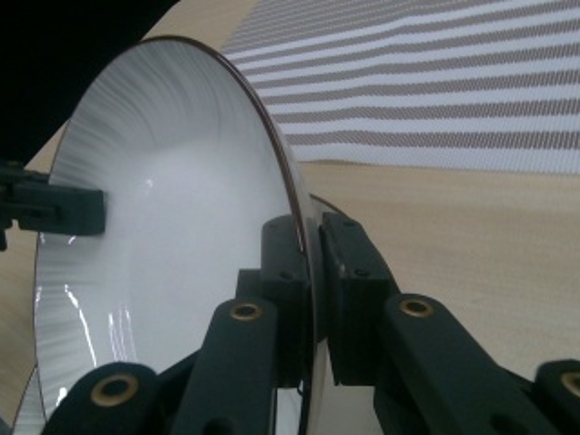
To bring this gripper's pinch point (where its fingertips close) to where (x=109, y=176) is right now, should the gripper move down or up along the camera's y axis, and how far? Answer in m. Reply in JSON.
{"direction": "up", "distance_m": 0.027}

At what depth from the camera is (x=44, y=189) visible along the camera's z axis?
18.2 cm

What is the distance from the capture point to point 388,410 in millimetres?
70

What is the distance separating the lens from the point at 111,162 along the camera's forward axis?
18.7cm

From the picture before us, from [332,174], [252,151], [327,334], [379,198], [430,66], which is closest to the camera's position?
[327,334]

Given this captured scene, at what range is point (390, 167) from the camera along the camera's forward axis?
0.224 metres

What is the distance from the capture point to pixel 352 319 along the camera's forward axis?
76 mm

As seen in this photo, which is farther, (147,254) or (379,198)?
(379,198)

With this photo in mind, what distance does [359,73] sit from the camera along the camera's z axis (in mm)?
292

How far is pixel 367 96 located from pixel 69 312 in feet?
0.735

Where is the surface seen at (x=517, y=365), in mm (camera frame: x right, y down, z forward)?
(81, 52, 143)

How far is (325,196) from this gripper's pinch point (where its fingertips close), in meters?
0.122

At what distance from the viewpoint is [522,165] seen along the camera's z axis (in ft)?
0.617

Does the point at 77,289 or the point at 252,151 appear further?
the point at 77,289

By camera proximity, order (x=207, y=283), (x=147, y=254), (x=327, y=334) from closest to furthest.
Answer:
(x=327, y=334), (x=207, y=283), (x=147, y=254)

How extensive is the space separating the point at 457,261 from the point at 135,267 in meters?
0.151

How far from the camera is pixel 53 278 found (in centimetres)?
20.1

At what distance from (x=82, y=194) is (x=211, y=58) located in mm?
101

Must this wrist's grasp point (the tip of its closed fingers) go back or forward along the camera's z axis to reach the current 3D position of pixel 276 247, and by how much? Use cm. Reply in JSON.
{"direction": "back", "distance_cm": 2.5}

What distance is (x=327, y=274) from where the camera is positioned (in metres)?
0.086

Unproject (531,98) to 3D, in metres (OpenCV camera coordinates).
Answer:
(0.125, -0.062, 0.209)

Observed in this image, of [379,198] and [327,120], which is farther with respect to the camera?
[327,120]

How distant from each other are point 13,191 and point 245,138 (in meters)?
0.132

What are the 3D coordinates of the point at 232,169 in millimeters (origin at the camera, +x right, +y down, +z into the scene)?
(-23, -19, 159)

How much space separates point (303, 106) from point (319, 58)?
0.062 meters

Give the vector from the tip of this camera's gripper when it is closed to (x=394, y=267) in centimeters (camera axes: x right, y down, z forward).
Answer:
(4.5, 1.7, 7.3)

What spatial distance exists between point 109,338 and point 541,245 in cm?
20.1
